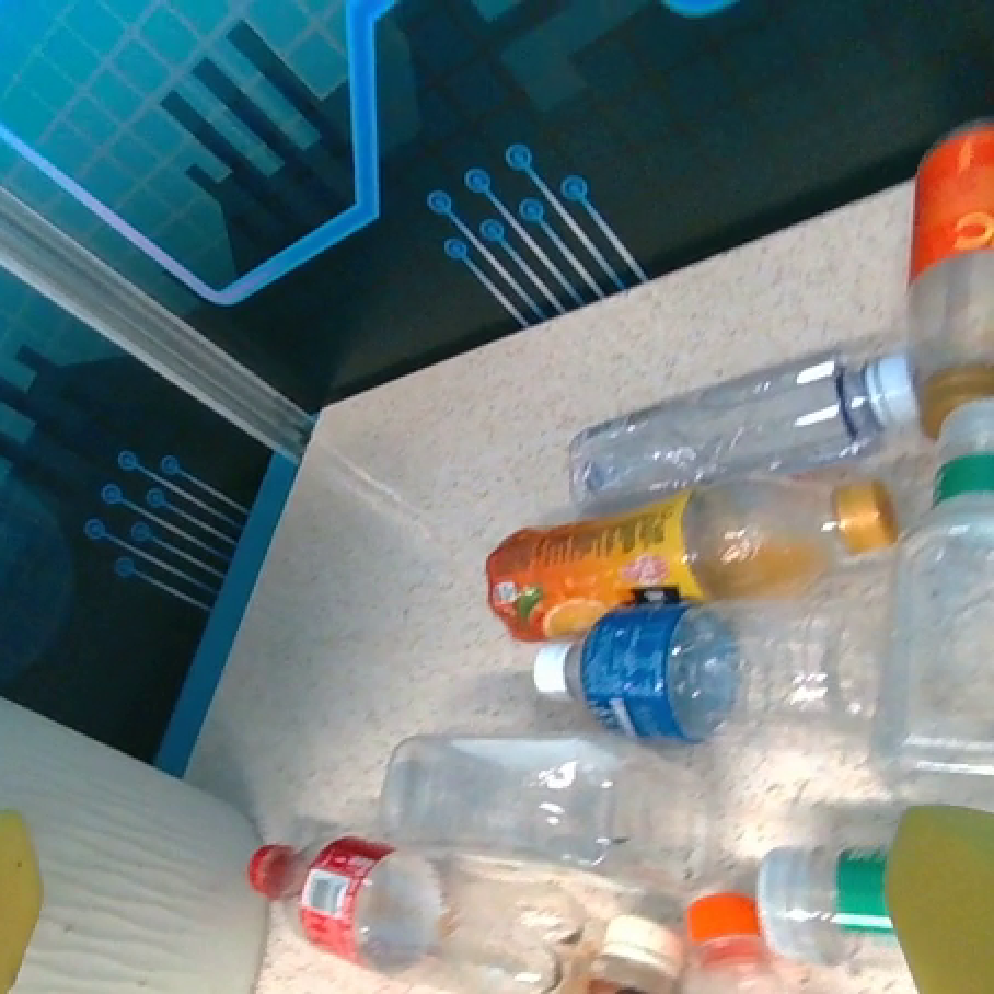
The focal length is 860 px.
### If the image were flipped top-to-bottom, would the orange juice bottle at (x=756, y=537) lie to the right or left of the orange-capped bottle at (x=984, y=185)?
Left.

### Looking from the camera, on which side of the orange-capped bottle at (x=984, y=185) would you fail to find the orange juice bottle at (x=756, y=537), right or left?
Right.

